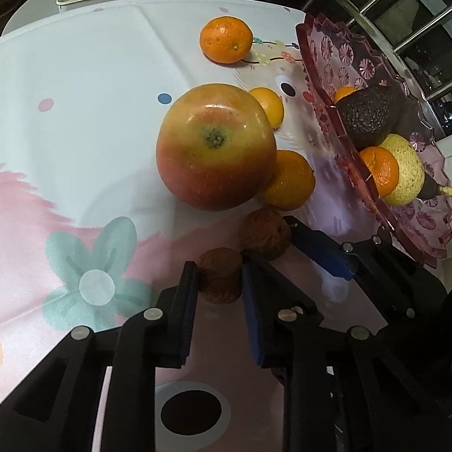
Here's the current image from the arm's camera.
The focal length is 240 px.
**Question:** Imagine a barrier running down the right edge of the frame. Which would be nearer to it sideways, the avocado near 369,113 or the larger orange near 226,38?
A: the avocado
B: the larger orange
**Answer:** A

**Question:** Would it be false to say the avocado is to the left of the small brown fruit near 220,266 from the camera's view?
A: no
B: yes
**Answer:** B

